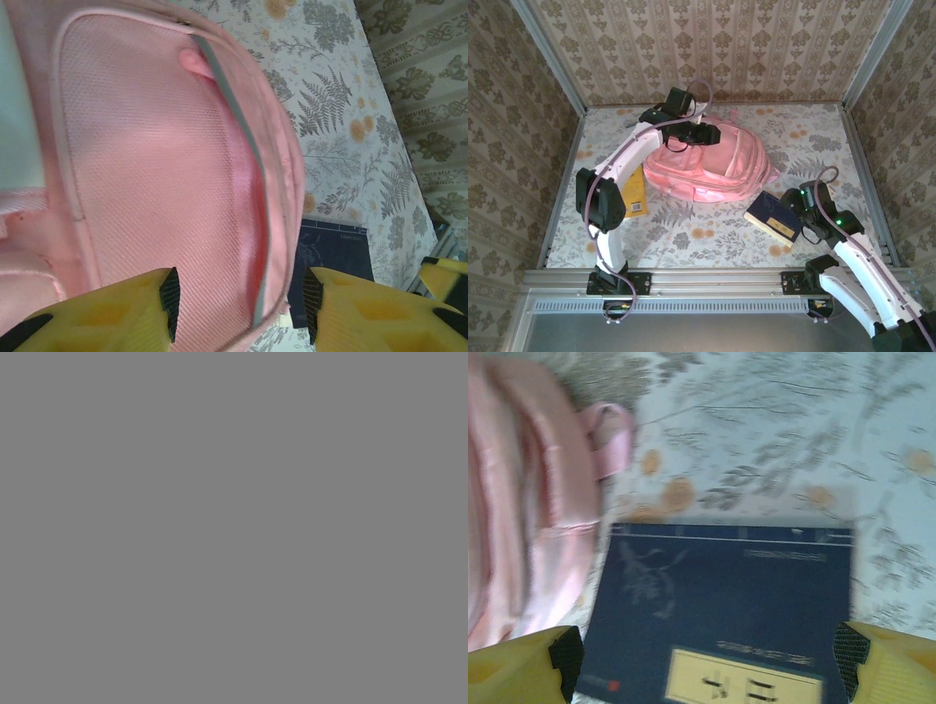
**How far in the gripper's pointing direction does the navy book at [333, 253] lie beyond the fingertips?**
Approx. 24 cm.

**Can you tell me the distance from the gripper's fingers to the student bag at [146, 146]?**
11 cm in a straight line.

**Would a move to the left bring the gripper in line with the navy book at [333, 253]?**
No.

